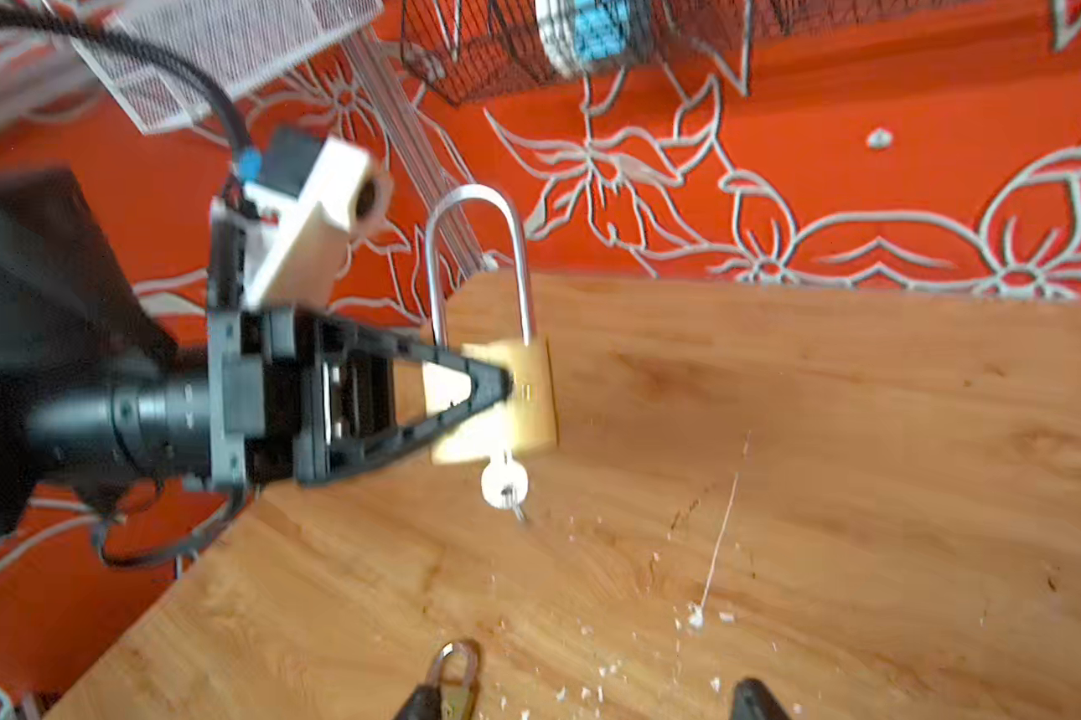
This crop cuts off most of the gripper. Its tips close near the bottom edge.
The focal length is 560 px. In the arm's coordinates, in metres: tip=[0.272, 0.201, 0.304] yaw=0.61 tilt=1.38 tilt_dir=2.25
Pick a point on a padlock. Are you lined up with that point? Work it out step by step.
Padlock: at (459, 696)
Spot straight below the gripper: below the picture
Offset right in the picture ≈ -0.199 m
Offset up in the picture ≈ 0.150 m
Picture right, in the arm's axes = (cos(yaw), sin(yaw)) = (cos(0.61), sin(0.61)) = (0.820, 0.573)
Picture up, in the arm's axes = (-sin(yaw), cos(yaw)) = (-0.573, 0.820)
Move = offset right × picture right + offset up × picture up = -0.199 × (0.820, 0.573) + 0.150 × (-0.573, 0.820) = (-0.249, 0.009) m
Target = tip + move = (0.272, 0.201) + (-0.249, 0.009) = (0.023, 0.210) m
Distance to move = √((-0.249)² + 0.009²) = 0.249 m
Lined up (within 0.02 m)? 0.249 ≥ 0.02, so no
